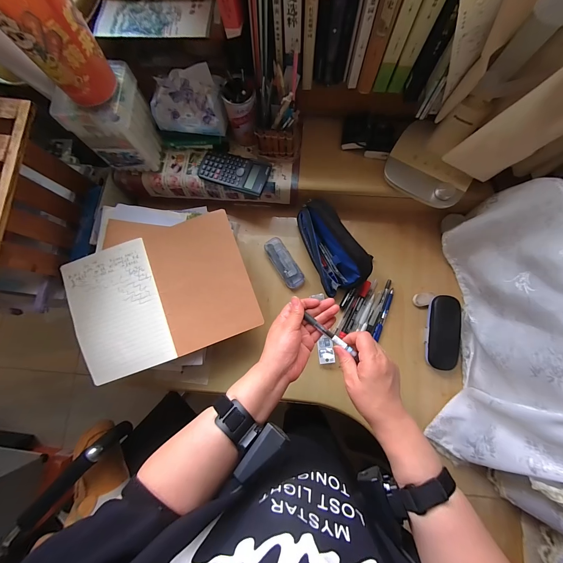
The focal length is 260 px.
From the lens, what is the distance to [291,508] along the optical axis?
0.275 m

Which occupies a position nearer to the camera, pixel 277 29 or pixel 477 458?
pixel 277 29

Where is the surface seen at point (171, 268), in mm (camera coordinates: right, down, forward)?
(-222, -27, 527)

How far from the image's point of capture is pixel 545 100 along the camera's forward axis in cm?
34.7

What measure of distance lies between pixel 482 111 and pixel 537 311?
34.8cm

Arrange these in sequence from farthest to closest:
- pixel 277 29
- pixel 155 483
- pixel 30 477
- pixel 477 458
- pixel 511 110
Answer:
pixel 30 477, pixel 477 458, pixel 277 29, pixel 511 110, pixel 155 483

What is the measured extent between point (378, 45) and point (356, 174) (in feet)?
0.697

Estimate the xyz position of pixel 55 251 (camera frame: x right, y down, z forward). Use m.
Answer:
(-0.468, -0.063, 0.545)

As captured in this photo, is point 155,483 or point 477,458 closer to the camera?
point 155,483

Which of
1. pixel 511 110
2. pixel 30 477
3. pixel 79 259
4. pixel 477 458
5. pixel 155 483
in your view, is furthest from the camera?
pixel 30 477

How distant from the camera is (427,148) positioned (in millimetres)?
540

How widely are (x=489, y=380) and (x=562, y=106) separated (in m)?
0.475

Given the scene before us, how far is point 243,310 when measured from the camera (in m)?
0.544

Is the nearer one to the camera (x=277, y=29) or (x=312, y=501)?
(x=312, y=501)

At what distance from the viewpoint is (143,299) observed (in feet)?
1.705

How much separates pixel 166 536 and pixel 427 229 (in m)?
0.701

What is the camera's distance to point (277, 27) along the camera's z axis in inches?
16.26

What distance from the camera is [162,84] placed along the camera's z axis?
49.1 cm

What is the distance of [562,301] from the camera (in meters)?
0.380

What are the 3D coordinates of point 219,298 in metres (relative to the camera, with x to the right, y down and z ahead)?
(-0.127, 0.035, 0.540)

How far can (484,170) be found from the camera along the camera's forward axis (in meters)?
0.467

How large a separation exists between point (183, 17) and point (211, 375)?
0.669 m

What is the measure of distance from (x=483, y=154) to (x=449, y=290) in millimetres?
286
